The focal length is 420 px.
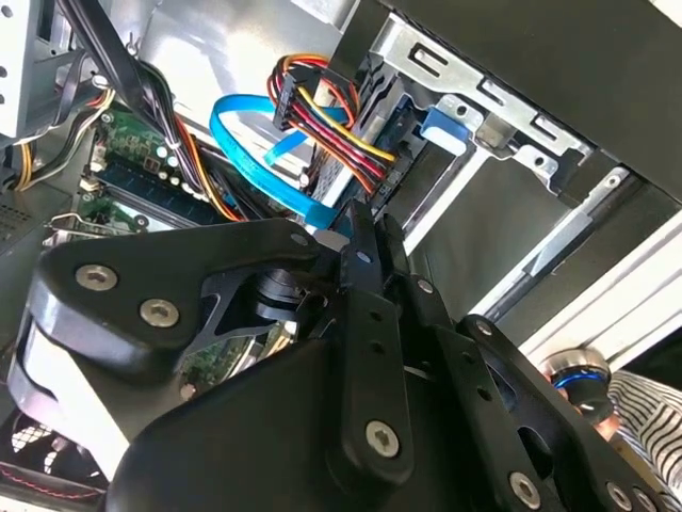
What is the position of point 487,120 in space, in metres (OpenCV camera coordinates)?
(0.054, -0.048, 0.152)

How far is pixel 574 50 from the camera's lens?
0.120 meters

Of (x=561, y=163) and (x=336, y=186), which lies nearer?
(x=561, y=163)

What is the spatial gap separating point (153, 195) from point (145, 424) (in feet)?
0.889

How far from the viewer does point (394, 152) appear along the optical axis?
160 mm

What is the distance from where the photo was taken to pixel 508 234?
20.9cm

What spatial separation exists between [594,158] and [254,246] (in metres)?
0.120

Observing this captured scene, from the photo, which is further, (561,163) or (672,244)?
(672,244)

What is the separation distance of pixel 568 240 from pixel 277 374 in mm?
133

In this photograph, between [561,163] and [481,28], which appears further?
[561,163]

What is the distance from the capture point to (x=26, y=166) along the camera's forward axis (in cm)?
29.5

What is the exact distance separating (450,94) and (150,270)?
0.112 meters

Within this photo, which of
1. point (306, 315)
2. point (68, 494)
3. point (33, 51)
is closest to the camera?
point (306, 315)

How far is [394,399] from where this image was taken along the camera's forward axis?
74mm

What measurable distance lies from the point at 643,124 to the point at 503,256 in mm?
80

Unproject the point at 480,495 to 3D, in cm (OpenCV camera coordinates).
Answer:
(2.3, 4.0, 6.9)

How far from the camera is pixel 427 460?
7.5 cm

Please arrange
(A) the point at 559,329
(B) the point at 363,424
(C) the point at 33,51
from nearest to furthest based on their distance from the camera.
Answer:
(B) the point at 363,424 → (C) the point at 33,51 → (A) the point at 559,329

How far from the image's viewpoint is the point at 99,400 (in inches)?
2.55

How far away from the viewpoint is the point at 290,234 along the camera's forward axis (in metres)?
0.115

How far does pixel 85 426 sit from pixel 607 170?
16.5cm

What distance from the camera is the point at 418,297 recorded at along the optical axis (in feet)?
0.407

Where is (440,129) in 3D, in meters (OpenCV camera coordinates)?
(0.035, -0.043, 0.146)
